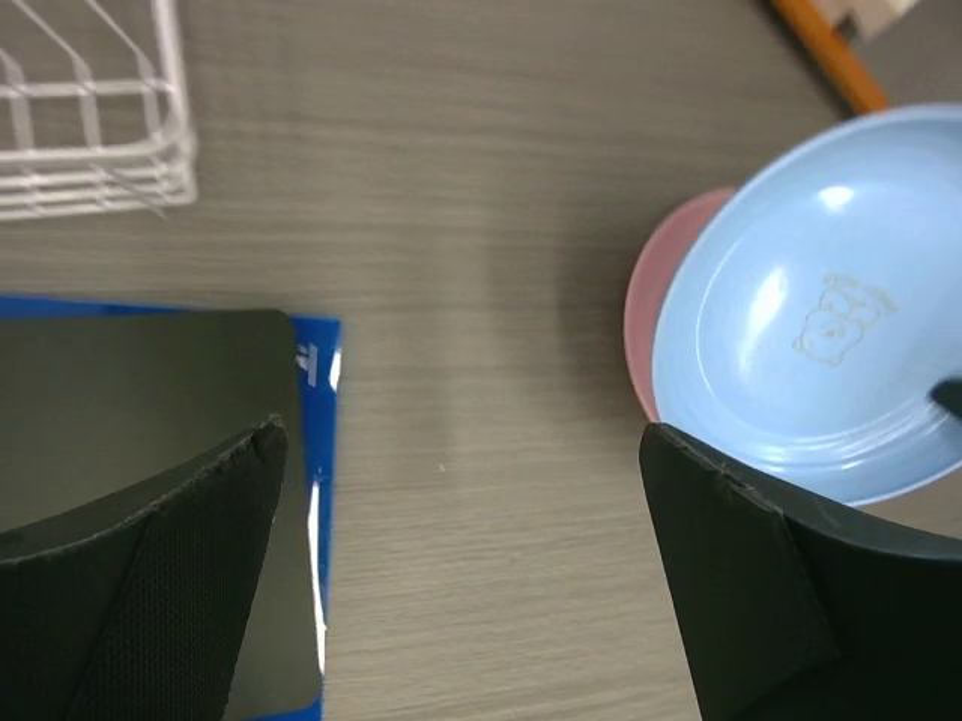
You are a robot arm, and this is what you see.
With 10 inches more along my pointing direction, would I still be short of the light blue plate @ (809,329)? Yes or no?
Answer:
No
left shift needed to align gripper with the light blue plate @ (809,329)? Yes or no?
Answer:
No
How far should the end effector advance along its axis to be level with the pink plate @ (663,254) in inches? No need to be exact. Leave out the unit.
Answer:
9
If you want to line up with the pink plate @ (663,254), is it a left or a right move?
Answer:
right
